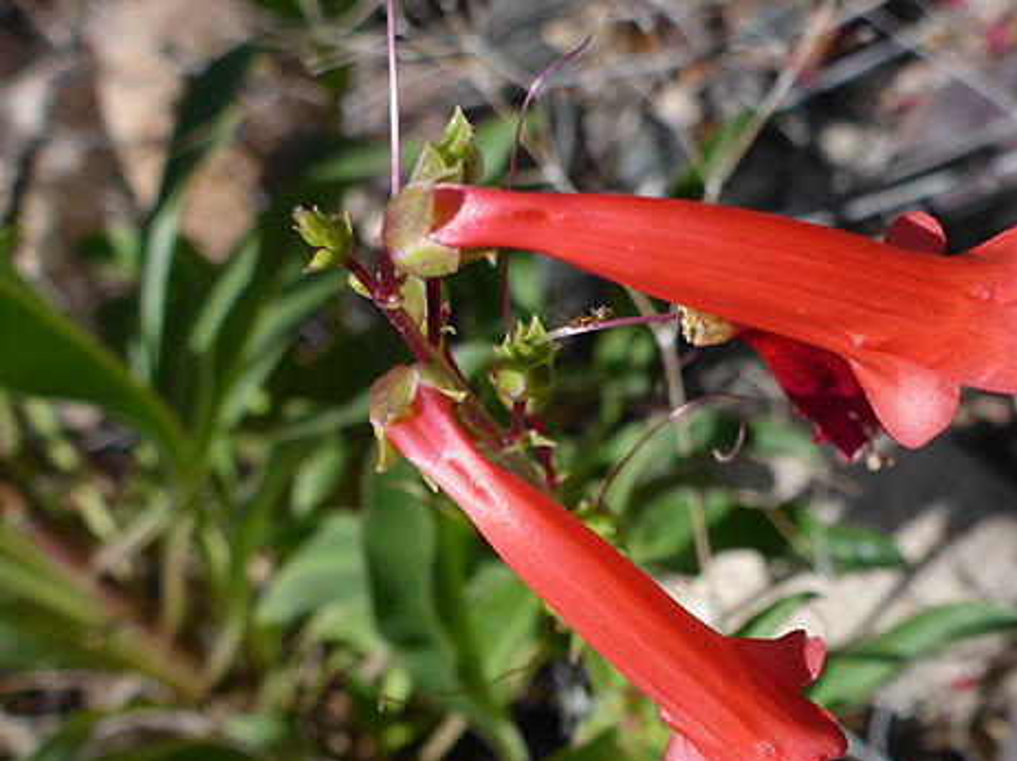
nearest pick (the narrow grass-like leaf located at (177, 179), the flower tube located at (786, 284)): the flower tube
